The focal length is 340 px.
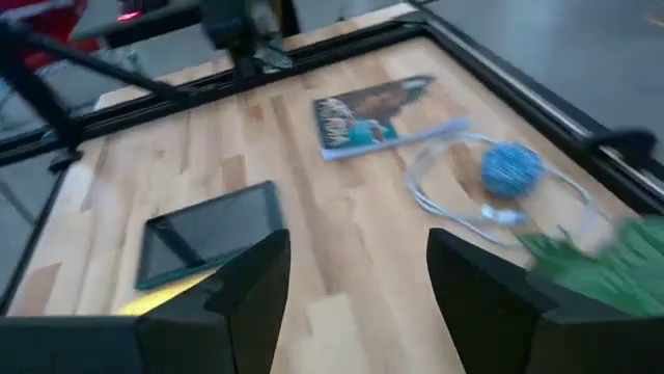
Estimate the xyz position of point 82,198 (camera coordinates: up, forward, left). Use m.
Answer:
(-0.016, 0.542, 0.400)

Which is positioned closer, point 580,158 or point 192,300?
point 192,300

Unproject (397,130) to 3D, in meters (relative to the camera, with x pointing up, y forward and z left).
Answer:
(0.089, 0.519, -0.103)

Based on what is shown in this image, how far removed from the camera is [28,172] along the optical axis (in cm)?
61.7

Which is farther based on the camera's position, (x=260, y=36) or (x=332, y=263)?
(x=260, y=36)

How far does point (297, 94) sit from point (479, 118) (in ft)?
1.068

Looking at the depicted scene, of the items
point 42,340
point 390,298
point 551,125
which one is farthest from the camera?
point 551,125

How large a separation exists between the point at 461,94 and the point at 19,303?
69.0 centimetres

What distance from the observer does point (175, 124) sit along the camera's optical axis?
0.640 meters

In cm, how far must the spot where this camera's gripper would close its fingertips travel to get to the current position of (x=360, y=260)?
28.5

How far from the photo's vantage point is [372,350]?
320mm

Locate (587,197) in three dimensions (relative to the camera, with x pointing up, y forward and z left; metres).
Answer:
(-0.010, 0.385, -0.295)

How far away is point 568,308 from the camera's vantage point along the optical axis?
0.061 metres

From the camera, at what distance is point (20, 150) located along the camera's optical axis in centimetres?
65.6

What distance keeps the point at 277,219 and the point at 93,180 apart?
0.360 metres

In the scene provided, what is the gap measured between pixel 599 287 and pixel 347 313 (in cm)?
21.8

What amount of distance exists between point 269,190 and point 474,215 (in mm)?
269

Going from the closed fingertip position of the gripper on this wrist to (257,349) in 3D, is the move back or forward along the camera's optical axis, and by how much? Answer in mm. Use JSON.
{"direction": "back", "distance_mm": 38}

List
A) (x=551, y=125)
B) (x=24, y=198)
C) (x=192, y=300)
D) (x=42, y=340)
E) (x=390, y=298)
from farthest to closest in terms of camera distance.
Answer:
(x=24, y=198) > (x=551, y=125) > (x=390, y=298) > (x=192, y=300) > (x=42, y=340)

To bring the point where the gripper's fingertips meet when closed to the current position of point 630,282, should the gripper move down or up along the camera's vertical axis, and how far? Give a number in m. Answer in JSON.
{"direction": "down", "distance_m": 0.035}

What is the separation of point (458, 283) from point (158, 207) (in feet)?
1.645

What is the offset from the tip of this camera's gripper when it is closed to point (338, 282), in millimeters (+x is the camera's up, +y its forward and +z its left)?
(-84, 264, 2)

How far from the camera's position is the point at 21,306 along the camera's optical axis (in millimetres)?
418

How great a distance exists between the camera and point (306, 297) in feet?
1.203

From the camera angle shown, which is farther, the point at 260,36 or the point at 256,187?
the point at 260,36

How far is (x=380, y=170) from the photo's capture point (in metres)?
0.472

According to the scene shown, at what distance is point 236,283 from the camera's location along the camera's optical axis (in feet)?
0.222
